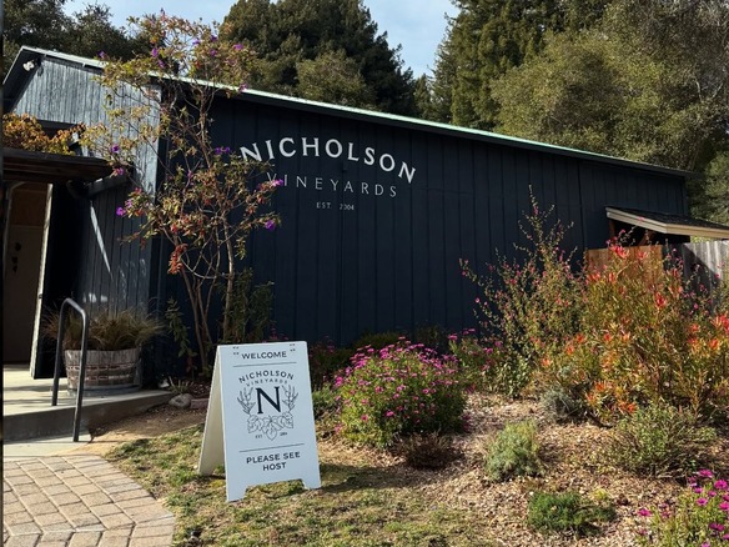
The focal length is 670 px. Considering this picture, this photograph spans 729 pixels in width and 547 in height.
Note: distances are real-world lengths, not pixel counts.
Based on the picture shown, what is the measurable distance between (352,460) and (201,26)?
480 cm

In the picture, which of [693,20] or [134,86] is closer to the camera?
[134,86]

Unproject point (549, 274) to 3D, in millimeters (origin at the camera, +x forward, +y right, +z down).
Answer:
(5917, 1663, 6)

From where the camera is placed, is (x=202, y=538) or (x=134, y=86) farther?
(x=134, y=86)

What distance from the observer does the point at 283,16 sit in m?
27.2

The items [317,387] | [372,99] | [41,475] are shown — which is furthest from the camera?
[372,99]

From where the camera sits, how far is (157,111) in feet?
23.6

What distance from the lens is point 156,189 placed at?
700cm

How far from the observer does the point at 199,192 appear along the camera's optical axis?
678cm

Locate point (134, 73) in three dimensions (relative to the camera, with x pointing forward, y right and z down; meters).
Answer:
(6.83, -2.31, -2.01)

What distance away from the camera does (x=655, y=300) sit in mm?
4290

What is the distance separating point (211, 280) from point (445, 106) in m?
23.1

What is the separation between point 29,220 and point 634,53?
55.5ft

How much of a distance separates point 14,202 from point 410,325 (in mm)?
5589

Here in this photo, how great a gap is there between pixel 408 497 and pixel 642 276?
2.27m

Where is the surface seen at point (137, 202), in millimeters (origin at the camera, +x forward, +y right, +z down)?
(6591, -2194, -684)

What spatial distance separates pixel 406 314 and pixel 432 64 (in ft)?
76.5

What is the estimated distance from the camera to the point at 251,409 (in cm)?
401

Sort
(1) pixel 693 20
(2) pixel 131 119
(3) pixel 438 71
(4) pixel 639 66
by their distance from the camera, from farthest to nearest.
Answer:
(3) pixel 438 71 → (4) pixel 639 66 → (1) pixel 693 20 → (2) pixel 131 119

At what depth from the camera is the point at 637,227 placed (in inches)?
428

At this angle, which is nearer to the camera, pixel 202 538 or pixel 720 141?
pixel 202 538

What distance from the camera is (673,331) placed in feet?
13.8

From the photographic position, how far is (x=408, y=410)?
4.44 meters
